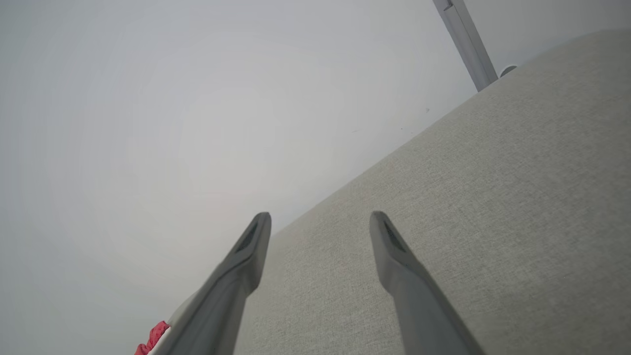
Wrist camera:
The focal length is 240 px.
Guess how far the spot at x=192, y=140 is from the lens.
22.0 inches

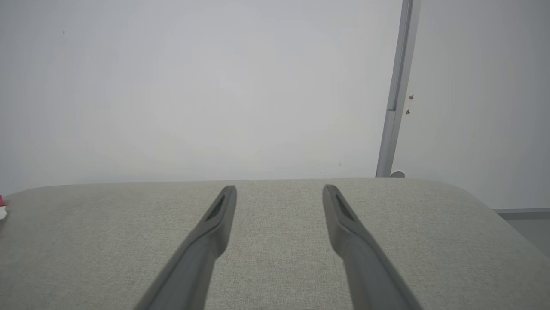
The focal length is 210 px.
Guess how far the spot at x=474, y=226 is from the lens.
11.9 inches

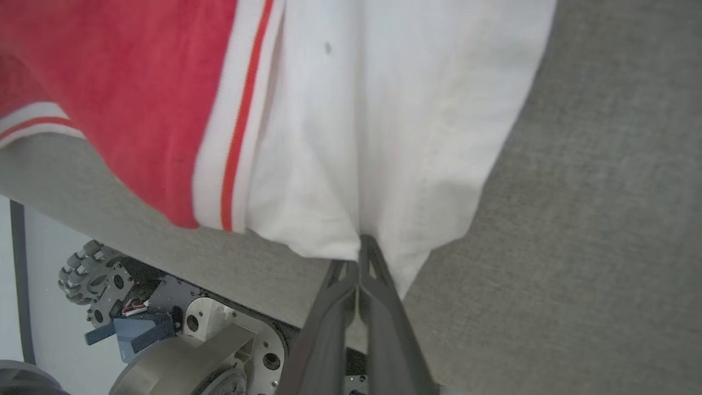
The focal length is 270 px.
Guess how far the spot at x=315, y=102 is from the lens.
3.5 inches

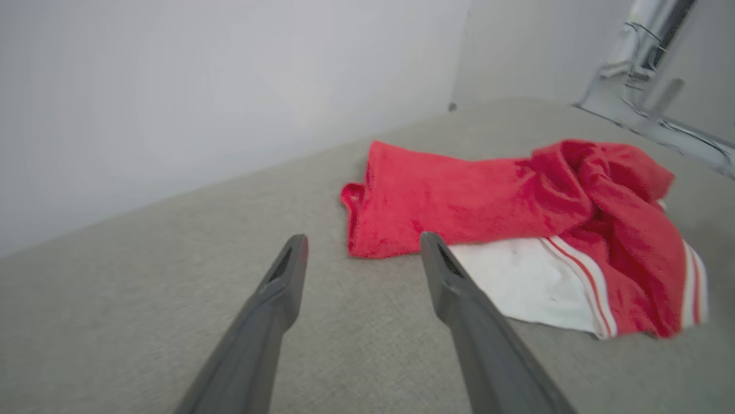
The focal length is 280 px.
Guess how far the spot at x=428, y=247 is from the lens.
3.9 inches

